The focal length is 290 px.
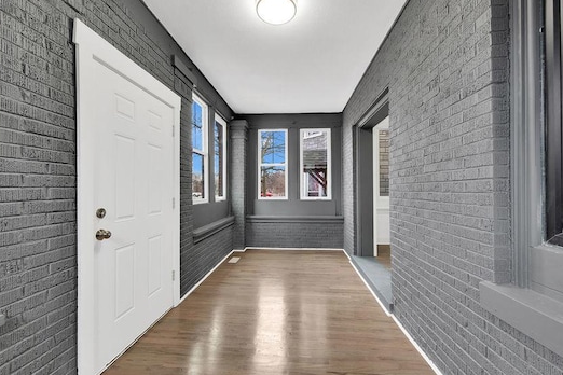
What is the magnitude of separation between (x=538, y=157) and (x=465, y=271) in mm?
661

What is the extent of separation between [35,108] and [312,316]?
8.22 feet

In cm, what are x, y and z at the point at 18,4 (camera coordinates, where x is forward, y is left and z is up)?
(134, 120, 84)

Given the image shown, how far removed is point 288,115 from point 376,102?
8.55 ft

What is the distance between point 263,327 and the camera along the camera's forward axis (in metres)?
2.50

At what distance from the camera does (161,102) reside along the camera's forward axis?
8.62 ft

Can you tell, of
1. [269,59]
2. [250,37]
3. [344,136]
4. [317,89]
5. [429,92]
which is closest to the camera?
[429,92]

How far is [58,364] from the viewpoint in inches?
61.5

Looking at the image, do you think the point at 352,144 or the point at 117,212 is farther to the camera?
the point at 352,144

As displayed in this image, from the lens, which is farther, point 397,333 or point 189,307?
point 189,307

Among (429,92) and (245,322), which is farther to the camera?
(245,322)

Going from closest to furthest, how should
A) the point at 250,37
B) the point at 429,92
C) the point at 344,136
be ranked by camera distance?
the point at 429,92 < the point at 250,37 < the point at 344,136

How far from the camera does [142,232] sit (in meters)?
2.34

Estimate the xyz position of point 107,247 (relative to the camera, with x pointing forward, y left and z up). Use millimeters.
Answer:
(1916, 1134, -389)

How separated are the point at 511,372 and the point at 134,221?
7.75 ft

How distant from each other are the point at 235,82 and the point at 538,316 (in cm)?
389

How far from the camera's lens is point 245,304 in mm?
2990

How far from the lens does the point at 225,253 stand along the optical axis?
4.96 meters

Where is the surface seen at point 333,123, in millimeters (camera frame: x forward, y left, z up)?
(5688, -1015, 1246)

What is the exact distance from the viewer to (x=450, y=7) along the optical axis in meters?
1.68

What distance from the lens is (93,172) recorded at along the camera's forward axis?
1750 mm

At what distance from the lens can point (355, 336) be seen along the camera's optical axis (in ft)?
7.67

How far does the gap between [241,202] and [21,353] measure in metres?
4.20
